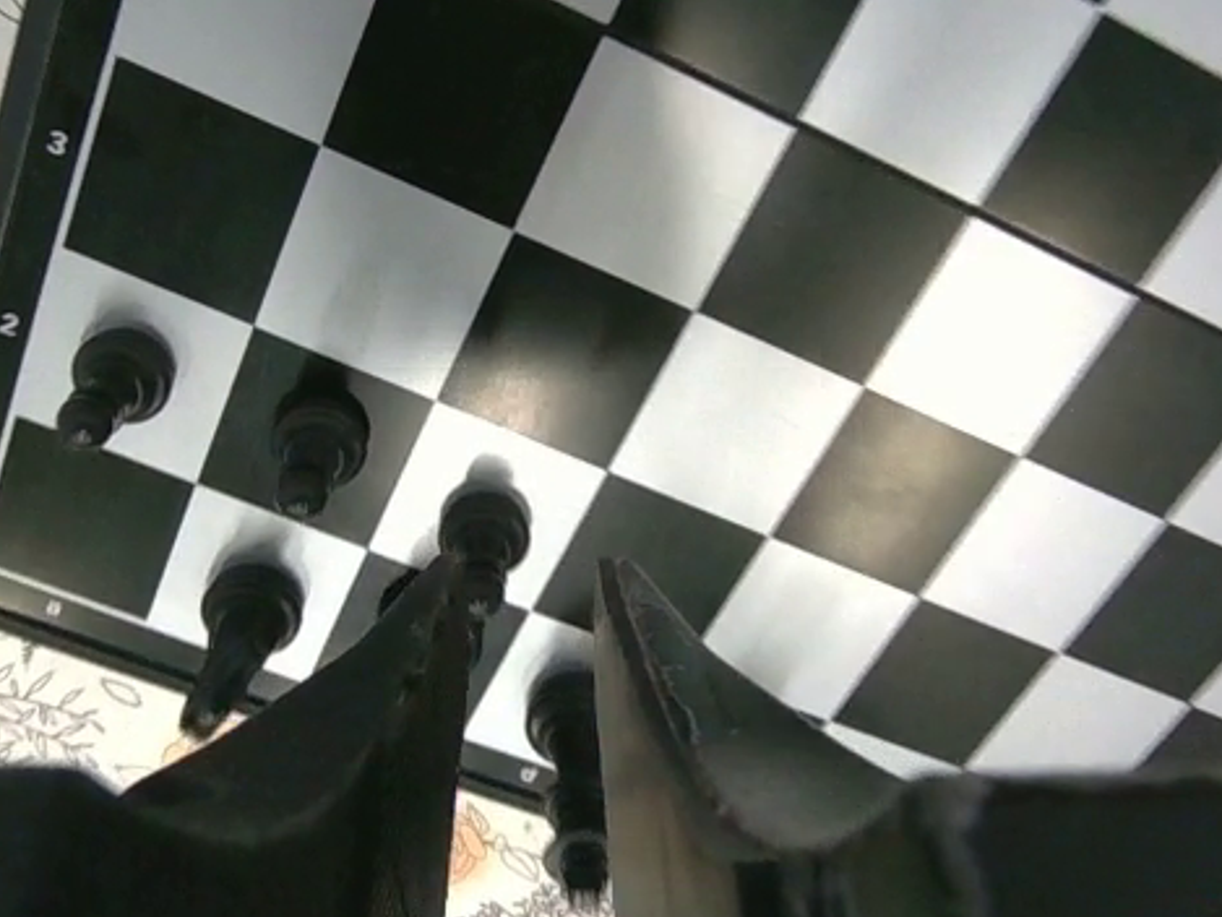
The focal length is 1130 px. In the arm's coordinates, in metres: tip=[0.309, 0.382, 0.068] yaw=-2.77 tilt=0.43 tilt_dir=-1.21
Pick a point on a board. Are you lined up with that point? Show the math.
Board: at (923, 194)
Going straight down, the gripper lands at: (535, 438)
Offset right in the image: about 0.059 m
Offset up in the image: about 0.041 m
Image right, in the arm's axes = (cos(yaw), sin(yaw)) = (cos(-2.77), sin(-2.77)) = (-0.932, -0.363)
Image up, in the arm's axes = (-sin(yaw), cos(yaw)) = (0.363, -0.932)
Move = offset right * image right + offset up * image up = 0.059 * (-0.932, -0.363) + 0.041 * (0.363, -0.932) = (-0.040, -0.060) m
Target = tip + move = (0.309, 0.382) + (-0.040, -0.060) = (0.269, 0.322) m
Distance to move = sqrt((-0.040)^2 + (-0.060)^2) = 0.072 m
Lined up (within 0.02 m)? 0.072 >= 0.02, so no
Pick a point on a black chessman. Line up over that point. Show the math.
Black chessman: at (126, 363)
Going straight down, the gripper lands at: (535, 438)
Offset right in the image: about -0.065 m
Offset up in the image: about 0.017 m
Image right, in the arm's axes = (cos(yaw), sin(yaw)) = (cos(-2.77), sin(-2.77)) = (-0.932, -0.363)
Image up, in the arm's axes = (-sin(yaw), cos(yaw)) = (0.363, -0.932)
Move = offset right * image right + offset up * image up = -0.065 * (-0.932, -0.363) + 0.017 * (0.363, -0.932) = (0.067, 0.008) m
Target = tip + move = (0.309, 0.382) + (0.067, 0.008) = (0.376, 0.390) m
Distance to move = sqrt(0.067^2 + 0.008^2) = 0.067 m
Lined up already (within 0.02 m)? 0.067 >= 0.02, so no
